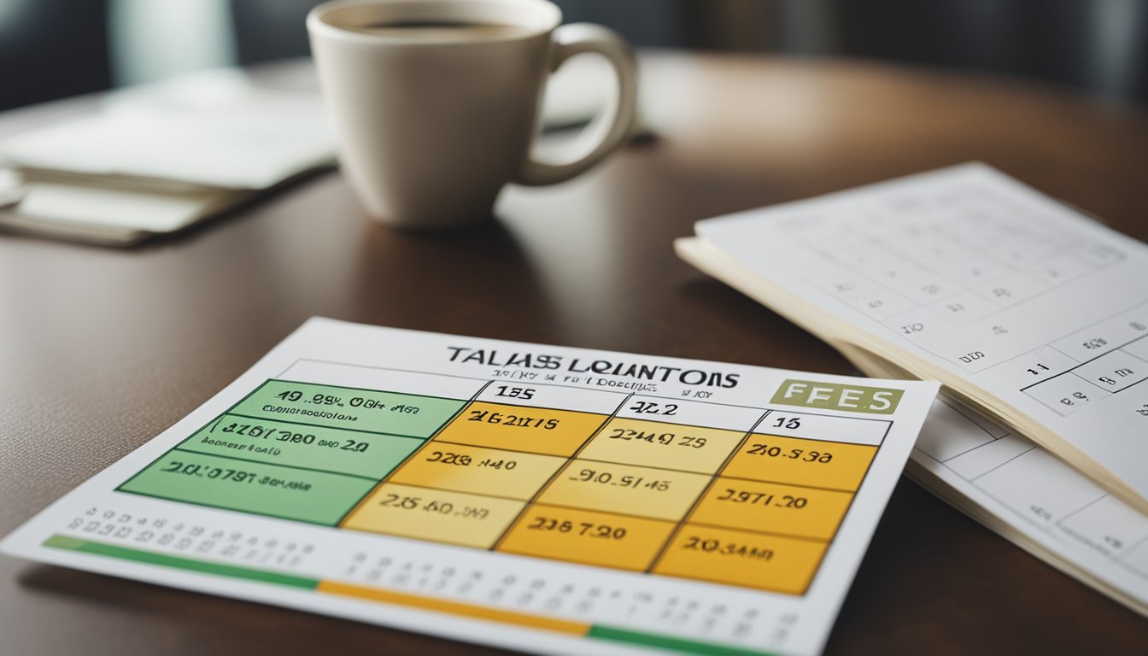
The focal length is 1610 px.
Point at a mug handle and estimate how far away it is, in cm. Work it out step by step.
Pixel: (605, 117)
Edge pixels: (567, 179), (612, 30)
Apparent size = √((612 - 567)² + (179 - 30)²) = 156 px
Physical size ≈ 5.3 cm
Depth = focal length · physical size / apparent size = 1610 · 5.3 / 156 = 54.7 cm
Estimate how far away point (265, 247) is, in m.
0.530
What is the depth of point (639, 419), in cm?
38.1
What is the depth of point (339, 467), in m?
0.365
